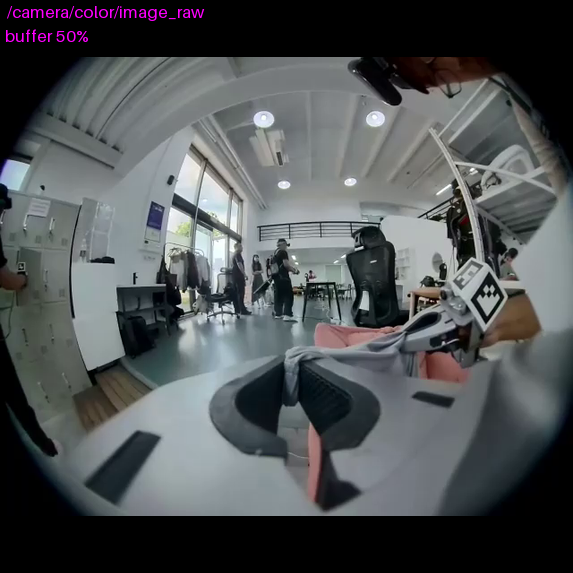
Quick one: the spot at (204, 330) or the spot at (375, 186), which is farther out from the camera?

the spot at (375, 186)

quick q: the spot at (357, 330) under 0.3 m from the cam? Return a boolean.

false

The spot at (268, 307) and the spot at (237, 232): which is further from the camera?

the spot at (237, 232)

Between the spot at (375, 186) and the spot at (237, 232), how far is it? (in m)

about 7.16 m

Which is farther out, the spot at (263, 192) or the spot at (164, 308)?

the spot at (263, 192)

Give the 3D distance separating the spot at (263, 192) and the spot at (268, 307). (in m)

about 5.71 m

